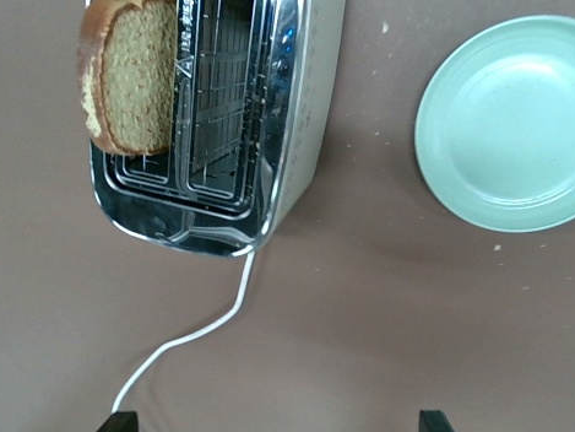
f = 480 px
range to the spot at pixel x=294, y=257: 56 centimetres.
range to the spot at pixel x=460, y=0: 44 centimetres.
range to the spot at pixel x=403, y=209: 51 centimetres.
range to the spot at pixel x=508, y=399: 55 centimetres.
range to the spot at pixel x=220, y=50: 35 centimetres.
